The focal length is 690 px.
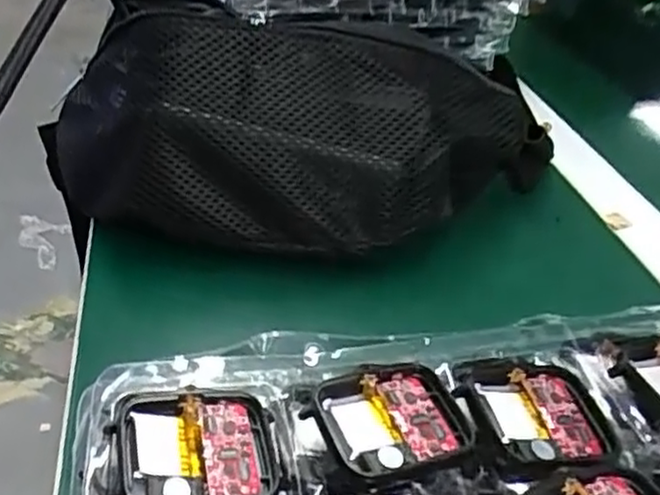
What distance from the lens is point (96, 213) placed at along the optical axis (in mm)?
364

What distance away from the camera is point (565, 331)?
0.26 metres

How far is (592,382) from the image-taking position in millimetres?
243

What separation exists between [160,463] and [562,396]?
132 millimetres

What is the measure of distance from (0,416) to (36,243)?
1.429 ft

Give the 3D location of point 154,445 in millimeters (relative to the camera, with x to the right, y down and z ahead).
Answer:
(-49, 55, 191)

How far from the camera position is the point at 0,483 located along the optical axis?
100.8cm

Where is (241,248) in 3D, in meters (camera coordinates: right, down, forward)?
(-0.045, 0.000, 0.345)

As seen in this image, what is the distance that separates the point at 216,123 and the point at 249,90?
23 mm

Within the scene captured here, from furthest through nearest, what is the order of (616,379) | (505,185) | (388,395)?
(505,185) → (616,379) → (388,395)

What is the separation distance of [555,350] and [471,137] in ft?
0.45

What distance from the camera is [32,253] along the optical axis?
1381mm

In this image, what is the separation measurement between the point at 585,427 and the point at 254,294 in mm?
171

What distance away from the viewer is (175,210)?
0.34m

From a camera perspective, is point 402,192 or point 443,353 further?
point 402,192

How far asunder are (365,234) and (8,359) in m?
1.01

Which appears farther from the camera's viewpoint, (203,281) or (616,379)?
(203,281)

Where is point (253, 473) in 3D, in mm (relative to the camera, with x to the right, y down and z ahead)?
(-22, 64, 195)

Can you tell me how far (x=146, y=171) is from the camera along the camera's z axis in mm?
330

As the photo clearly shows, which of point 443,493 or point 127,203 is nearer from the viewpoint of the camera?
point 443,493

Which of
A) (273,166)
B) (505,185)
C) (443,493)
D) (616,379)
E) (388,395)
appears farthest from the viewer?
(505,185)

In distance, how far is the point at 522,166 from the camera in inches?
16.72

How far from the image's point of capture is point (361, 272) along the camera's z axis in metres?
0.35
